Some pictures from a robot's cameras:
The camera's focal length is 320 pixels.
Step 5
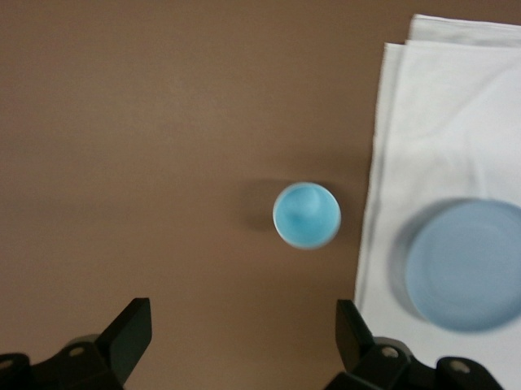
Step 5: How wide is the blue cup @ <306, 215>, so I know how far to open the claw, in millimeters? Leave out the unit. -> 85
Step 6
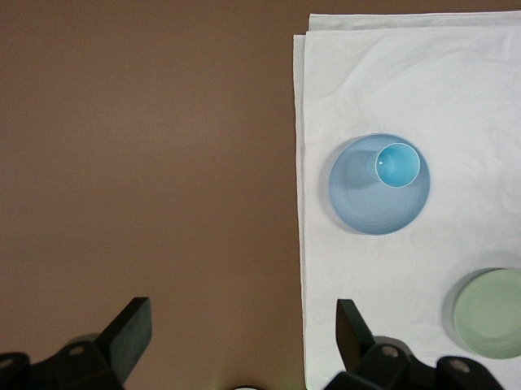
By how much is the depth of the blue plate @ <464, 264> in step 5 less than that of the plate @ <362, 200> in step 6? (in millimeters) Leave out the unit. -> 179
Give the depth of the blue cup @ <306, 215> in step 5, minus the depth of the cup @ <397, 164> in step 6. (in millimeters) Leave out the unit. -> -171
